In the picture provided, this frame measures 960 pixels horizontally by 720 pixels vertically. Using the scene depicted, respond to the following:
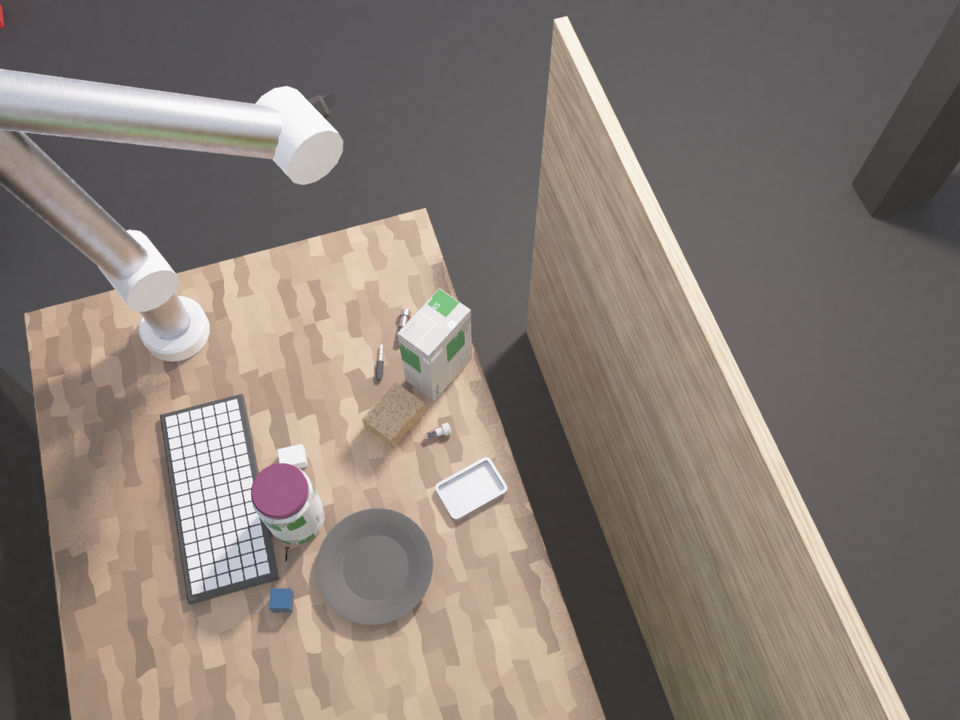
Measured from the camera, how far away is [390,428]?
4.577 feet

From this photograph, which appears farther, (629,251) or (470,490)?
(470,490)

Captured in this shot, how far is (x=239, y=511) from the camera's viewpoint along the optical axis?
4.455 ft

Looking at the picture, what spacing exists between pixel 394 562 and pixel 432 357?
0.998 feet

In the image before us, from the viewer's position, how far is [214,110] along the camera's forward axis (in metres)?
1.04

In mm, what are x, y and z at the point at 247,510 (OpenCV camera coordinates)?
(-343, 223, 1358)

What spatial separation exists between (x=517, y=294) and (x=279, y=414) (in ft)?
3.04

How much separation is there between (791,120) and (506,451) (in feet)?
5.05

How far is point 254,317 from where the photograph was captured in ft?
4.99

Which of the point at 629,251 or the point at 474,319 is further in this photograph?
the point at 474,319

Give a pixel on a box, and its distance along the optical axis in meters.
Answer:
(394,414), 1.405 meters

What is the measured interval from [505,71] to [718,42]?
611mm

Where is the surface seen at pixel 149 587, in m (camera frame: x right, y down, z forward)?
(-0.477, 0.328, 1.327)

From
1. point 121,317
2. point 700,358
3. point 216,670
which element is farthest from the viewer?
point 121,317

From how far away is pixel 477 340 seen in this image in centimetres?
218.6

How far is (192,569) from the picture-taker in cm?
132.4

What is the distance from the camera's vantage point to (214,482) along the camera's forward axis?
138.1cm

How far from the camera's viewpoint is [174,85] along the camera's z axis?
8.312 feet

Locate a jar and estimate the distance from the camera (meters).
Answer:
(287, 503), 1.239 meters
